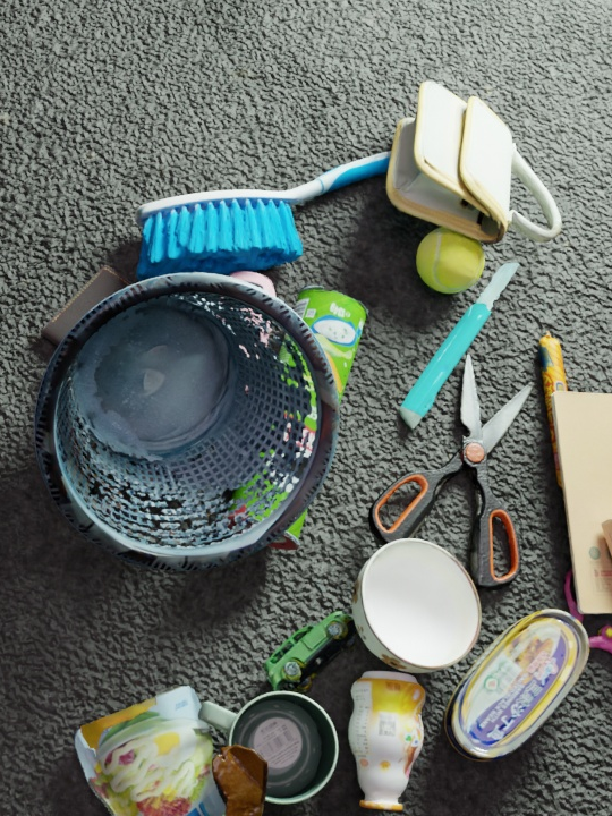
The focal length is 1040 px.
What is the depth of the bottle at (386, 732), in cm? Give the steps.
Edges: (391, 671), (378, 810)
Real size across the line of sight ≈ 11.6 cm
Size in pixels = √((391 - 378)² + (810 - 671)²) = 140 px
Distance = focal length · real size / size in pixels = 1040 · 11.6 / 140 = 86.2 cm
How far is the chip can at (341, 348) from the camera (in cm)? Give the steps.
Edges: (348, 295), (272, 547)
Real size across the line of sight ≈ 23.7 cm
Size in pixels = √((348 - 272)² + (547 - 295)²) = 263 px
Distance = focal length · real size / size in pixels = 1040 · 23.7 / 263 = 93.7 cm
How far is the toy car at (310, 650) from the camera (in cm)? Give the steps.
Edges: (272, 688), (347, 613)
Real size across the line of sight ≈ 9.2 cm
Size in pixels = √((347 - 272)² + (688 - 613)²) = 106 px
Distance = focal length · real size / size in pixels = 1040 · 9.2 / 106 = 90.3 cm
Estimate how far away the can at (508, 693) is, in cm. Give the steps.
Edges: (574, 617), (457, 750)
Real size across the line of sight ≈ 15.2 cm
Size in pixels = √((574 - 457)² + (750 - 617)²) = 177 px
Distance = focal length · real size / size in pixels = 1040 · 15.2 / 177 = 89.3 cm
